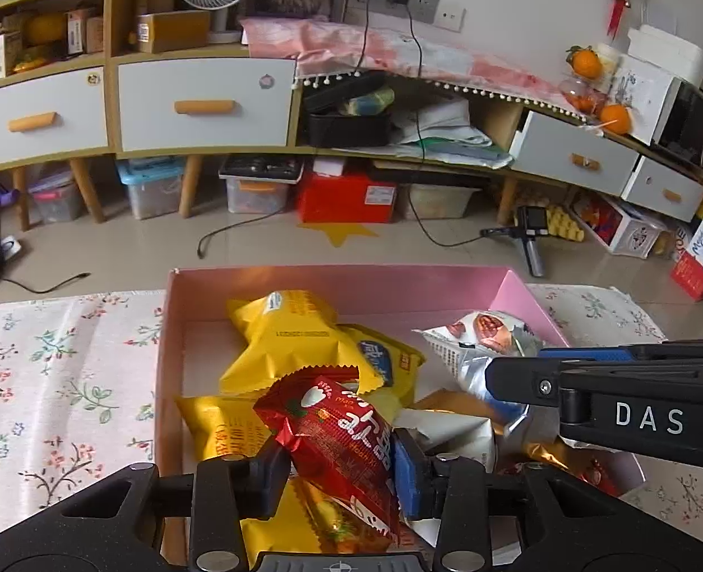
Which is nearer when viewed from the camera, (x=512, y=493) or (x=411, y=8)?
(x=512, y=493)

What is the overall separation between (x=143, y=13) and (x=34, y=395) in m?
0.870

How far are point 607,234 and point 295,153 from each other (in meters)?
1.109

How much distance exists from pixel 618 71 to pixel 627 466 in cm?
142.4

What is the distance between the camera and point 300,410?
131mm

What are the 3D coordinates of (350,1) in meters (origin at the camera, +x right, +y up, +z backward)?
(0.002, 0.745, -0.908)

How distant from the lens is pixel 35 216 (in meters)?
0.847

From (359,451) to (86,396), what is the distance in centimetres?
18.9

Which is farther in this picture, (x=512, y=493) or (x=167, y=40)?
(x=167, y=40)

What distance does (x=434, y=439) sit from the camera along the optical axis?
156 mm

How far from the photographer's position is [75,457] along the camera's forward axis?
18.3 centimetres

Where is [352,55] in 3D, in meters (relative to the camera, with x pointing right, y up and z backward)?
(0.005, 0.485, -0.783)

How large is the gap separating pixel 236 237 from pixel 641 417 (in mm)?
927

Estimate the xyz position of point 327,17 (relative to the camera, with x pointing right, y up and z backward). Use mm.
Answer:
(-58, 700, -926)

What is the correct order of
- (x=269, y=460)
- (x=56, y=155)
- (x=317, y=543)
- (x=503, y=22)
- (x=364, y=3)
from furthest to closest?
(x=503, y=22)
(x=364, y=3)
(x=56, y=155)
(x=317, y=543)
(x=269, y=460)

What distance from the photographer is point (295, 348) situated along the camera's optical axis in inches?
7.49

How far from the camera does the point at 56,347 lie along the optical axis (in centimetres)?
23.5

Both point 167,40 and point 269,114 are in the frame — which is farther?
point 269,114

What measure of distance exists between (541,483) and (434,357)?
206mm

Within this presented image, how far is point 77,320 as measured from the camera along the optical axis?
0.256 metres

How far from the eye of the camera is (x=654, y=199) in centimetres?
114.0

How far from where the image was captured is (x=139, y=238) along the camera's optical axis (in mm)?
874

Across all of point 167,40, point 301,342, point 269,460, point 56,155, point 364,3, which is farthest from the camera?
point 364,3
